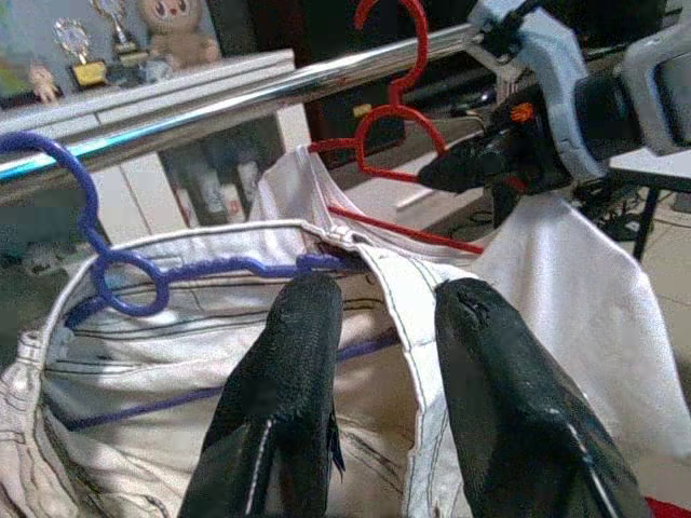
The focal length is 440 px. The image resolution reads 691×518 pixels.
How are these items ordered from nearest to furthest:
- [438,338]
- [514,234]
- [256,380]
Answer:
[256,380], [438,338], [514,234]

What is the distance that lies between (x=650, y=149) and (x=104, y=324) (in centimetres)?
31.5

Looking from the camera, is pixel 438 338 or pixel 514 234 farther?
pixel 514 234

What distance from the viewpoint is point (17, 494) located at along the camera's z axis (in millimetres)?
222

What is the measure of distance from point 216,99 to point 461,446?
0.250 m

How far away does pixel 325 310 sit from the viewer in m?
0.083

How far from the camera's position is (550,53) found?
0.773 feet

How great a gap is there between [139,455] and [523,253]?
0.975ft

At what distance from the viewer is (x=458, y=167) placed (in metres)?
0.296

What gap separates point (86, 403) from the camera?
0.266 metres

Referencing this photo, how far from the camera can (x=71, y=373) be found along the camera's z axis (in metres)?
0.254

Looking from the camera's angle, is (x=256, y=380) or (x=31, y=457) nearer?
(x=256, y=380)

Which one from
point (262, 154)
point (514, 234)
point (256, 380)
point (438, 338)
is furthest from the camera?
point (262, 154)

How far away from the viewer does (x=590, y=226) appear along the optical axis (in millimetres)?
294

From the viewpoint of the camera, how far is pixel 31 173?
0.674 ft

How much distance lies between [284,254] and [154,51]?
3.311ft

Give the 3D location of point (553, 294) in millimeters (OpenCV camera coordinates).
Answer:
(143, 27, 314)

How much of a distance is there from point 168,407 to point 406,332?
16.8cm

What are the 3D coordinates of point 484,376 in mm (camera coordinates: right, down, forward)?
(20, 18, 68)

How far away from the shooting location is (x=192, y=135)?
26.2 cm

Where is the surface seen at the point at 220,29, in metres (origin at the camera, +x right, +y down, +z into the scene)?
(-0.323, -0.557, 1.071)

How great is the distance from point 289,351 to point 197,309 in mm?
206

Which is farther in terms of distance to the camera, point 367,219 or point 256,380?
point 367,219
